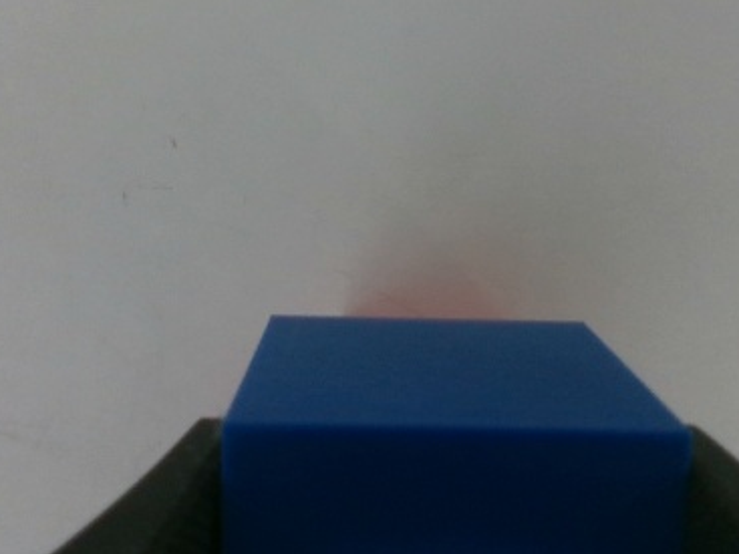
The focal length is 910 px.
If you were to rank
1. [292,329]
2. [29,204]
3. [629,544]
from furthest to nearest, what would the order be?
[29,204] > [292,329] > [629,544]

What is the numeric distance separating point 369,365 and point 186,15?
0.130 m

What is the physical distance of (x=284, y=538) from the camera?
119 mm

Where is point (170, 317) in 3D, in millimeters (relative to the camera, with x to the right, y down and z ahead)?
(-53, 11, 242)

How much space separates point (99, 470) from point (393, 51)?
0.444 ft

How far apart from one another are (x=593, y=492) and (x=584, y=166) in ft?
0.452

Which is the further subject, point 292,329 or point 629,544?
point 292,329

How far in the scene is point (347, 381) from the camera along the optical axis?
145 mm

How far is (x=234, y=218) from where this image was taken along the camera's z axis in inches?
9.53

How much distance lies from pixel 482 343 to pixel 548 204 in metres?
0.079

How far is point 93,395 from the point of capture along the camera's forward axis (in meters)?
0.242

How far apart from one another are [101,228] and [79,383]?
0.135ft

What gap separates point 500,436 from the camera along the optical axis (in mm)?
122

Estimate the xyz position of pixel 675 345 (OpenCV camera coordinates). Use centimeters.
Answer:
(8.2, 1.8, 24.4)

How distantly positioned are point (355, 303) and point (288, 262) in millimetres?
21

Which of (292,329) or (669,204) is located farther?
(669,204)

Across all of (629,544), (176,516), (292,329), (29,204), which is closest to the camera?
(176,516)

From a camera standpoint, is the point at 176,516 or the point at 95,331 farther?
the point at 95,331

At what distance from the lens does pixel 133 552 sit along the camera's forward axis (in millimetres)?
89

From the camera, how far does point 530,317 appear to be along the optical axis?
24.3 centimetres

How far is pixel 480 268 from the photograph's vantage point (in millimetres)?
243

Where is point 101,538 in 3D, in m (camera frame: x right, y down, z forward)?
(-0.026, 0.025, 0.090)

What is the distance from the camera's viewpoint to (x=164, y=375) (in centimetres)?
24.2
